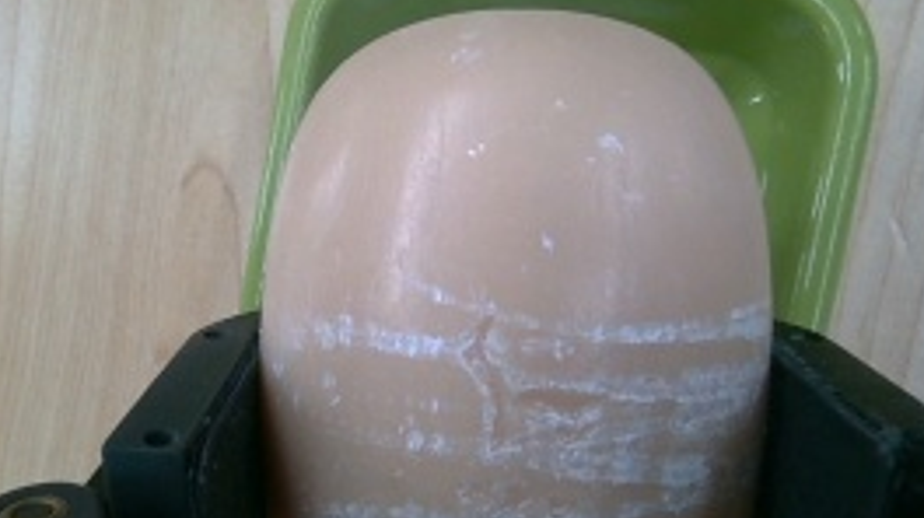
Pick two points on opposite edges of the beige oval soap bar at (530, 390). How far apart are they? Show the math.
Actual span: about 5.5 cm
Endpoints: (267, 390), (761, 390)
Span in pixels = 761 - 267 = 494 px
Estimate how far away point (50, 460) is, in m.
0.17
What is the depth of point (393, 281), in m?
0.08
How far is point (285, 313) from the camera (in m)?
0.08
